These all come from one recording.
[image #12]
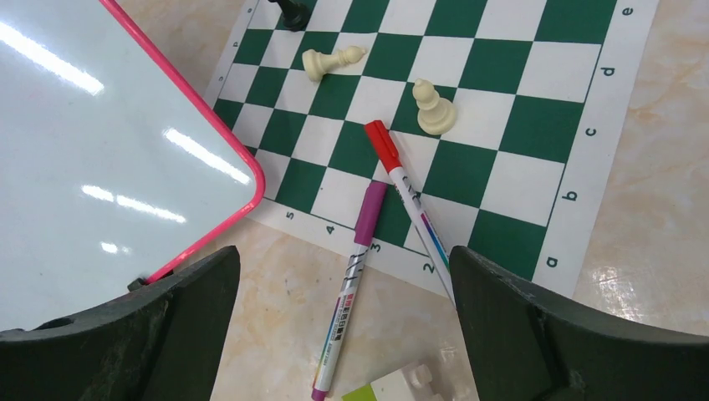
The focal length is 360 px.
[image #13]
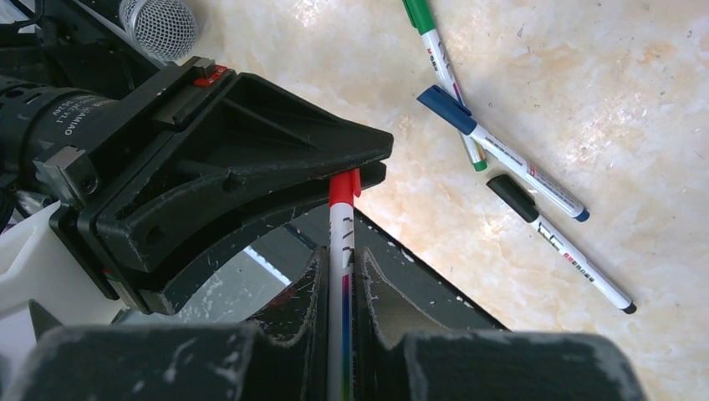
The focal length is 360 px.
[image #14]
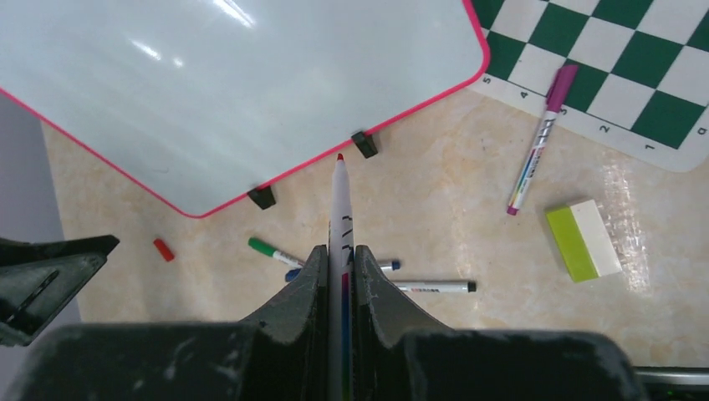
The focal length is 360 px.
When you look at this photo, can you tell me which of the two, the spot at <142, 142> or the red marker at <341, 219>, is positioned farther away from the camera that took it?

the spot at <142, 142>

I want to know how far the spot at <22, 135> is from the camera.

67.5 cm

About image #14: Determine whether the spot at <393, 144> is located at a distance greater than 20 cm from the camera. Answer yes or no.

yes

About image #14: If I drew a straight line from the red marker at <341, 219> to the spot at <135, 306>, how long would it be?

59.8 cm

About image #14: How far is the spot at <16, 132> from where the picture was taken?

66.9 cm

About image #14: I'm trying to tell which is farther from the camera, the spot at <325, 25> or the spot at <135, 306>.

the spot at <135, 306>

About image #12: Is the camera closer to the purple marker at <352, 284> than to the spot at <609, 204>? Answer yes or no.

no

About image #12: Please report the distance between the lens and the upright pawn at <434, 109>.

21.9 cm

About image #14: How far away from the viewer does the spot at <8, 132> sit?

66.0 cm

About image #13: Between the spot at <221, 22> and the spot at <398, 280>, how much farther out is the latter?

4.5 cm

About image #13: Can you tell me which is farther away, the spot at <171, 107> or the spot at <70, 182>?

the spot at <171, 107>

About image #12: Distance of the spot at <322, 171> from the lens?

26.9 cm

